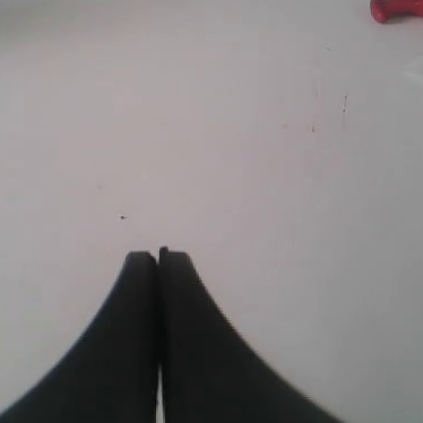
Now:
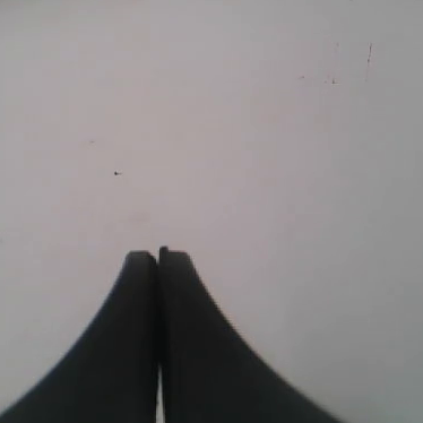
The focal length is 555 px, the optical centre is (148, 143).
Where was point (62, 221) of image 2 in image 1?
[71, 262]
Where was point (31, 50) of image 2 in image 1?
[37, 95]
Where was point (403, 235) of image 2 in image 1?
[368, 277]
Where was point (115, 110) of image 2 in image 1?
[116, 156]
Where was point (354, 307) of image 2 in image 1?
[326, 342]
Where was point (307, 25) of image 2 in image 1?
[288, 74]
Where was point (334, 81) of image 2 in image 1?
[312, 131]
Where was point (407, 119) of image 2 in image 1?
[375, 168]
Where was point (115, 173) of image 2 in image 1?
[118, 217]
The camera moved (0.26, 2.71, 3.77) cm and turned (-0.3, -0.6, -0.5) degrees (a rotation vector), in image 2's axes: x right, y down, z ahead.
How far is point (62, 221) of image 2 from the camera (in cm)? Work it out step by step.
Same point in image 1: (71, 262)
Lens distortion: small
Corrected for the turn = (71, 262) rotated by (0.3, 0.6, 0.5) degrees = (76, 258)
Shift in y = 258 − 221 = 37 px
Pixels from centre = 258 − 143 = 115 px
Depth = (focal length × move down − pixels from centre × move ahead) ÷ shift = (555 × 2.71 − 115 × 3.77) ÷ 37 = (1504.05 − 433.55) ÷ 37 = 1070.5 ÷ 37 = 28.9 cm
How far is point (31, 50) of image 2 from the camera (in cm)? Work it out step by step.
Same point in image 1: (37, 95)
Lens distortion: small
Corrected for the turn = (37, 95) rotated by (0.3, 0.6, 0.5) degrees = (43, 91)
Shift in y = 91 − 50 = 41 px
Pixels from centre = 91 − 143 = -52 px
Depth = (focal length × move down − pixels from centre × move ahead) ÷ shift = (555 × 2.71 − (-52) × 3.77) ÷ 41 = (1504.05 − (-196.04)) ÷ 41 = 1700.09 ÷ 41 = 41.5 cm
